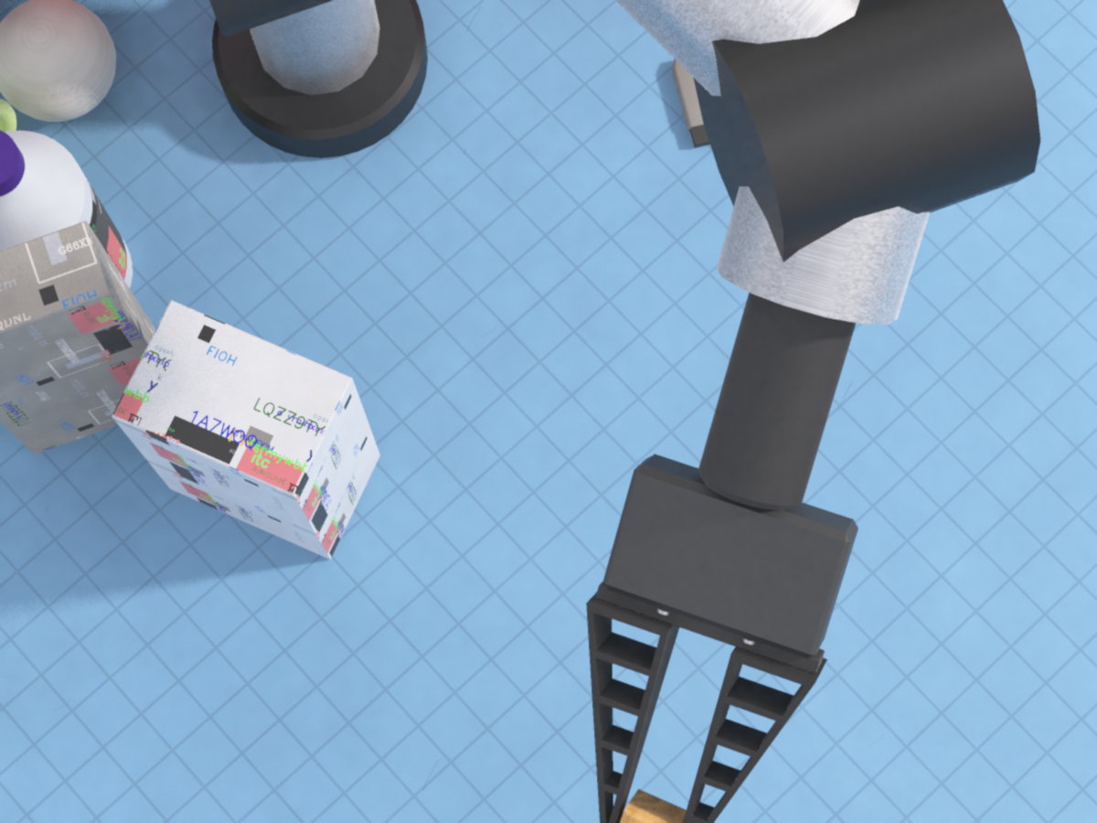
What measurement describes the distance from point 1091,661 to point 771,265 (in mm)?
453

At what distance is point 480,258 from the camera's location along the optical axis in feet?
3.90

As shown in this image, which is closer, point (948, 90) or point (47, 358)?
point (948, 90)

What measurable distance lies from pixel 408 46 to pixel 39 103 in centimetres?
19.8

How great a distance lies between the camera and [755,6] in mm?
740

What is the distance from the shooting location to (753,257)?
2.524 ft

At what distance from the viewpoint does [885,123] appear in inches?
28.94

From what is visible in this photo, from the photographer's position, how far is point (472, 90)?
3.977ft

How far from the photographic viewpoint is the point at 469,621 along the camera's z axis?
3.731ft

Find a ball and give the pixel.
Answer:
(55, 59)

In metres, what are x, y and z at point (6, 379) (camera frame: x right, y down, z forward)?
(-0.258, -0.015, 1.040)

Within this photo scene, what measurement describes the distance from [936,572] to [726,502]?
0.36 meters

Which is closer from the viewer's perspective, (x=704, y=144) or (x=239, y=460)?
(x=239, y=460)

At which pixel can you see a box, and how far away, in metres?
[65, 337], 1.017 metres

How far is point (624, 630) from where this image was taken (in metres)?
1.14

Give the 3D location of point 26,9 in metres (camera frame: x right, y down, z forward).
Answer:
(-0.277, -0.213, 1.161)

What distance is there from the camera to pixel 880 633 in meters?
1.13

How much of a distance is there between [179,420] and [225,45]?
268mm
